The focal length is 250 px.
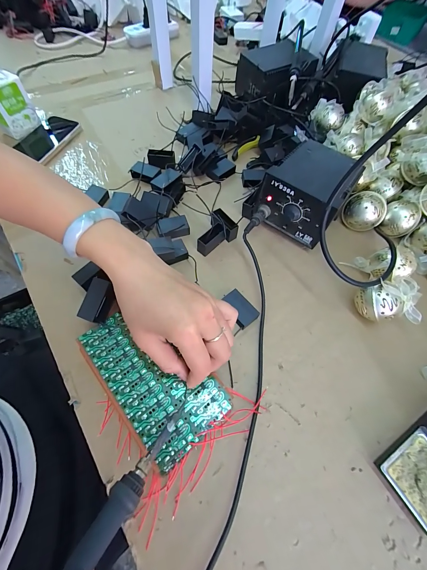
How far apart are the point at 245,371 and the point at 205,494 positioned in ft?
0.416

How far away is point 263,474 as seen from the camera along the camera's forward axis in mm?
256

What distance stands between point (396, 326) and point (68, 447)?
496 mm

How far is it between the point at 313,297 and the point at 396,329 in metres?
0.119

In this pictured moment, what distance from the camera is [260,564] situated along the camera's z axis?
0.224 m

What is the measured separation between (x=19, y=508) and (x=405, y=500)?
41.2 cm

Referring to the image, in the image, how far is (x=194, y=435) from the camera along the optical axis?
24.0cm

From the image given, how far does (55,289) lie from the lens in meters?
0.333

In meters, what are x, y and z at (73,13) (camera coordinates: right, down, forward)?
(-0.398, -0.773, 0.702)

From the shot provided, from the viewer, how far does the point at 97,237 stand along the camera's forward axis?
0.218 m

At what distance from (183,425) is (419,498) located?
0.242m

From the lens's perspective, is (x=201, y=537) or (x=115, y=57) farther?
(x=115, y=57)

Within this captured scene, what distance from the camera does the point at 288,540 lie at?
233mm

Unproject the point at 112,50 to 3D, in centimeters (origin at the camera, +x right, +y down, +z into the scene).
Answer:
(-28.2, -65.7, 68.9)

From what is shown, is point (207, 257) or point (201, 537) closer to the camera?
point (201, 537)

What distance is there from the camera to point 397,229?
0.393 meters

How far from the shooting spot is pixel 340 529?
0.781 ft

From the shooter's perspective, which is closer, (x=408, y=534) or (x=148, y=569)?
(x=148, y=569)

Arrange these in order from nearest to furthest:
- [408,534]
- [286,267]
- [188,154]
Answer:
[408,534] → [286,267] → [188,154]

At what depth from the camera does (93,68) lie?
63.5cm

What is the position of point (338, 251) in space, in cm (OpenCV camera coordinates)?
(21.8, -5.8, 42.8)

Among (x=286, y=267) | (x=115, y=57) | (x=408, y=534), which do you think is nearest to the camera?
(x=408, y=534)

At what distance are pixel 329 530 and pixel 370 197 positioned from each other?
427mm
